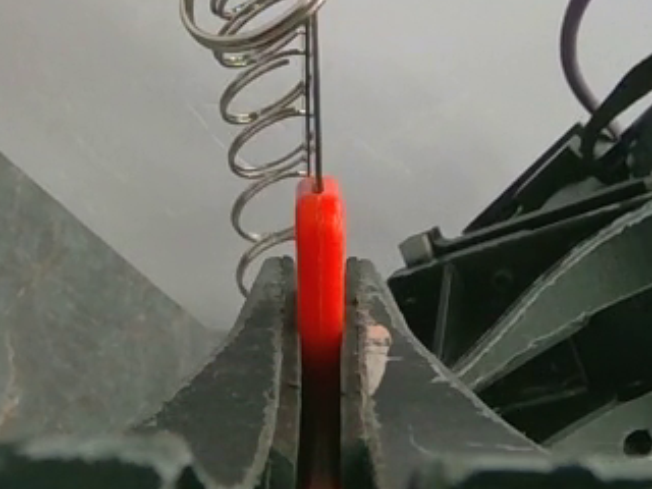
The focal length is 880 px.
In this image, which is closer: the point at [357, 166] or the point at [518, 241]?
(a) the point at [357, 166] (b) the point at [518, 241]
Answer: b
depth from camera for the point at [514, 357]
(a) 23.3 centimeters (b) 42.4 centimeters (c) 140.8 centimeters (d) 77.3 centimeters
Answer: a
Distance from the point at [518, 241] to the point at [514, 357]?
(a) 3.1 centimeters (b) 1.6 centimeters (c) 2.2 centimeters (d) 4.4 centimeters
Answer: d
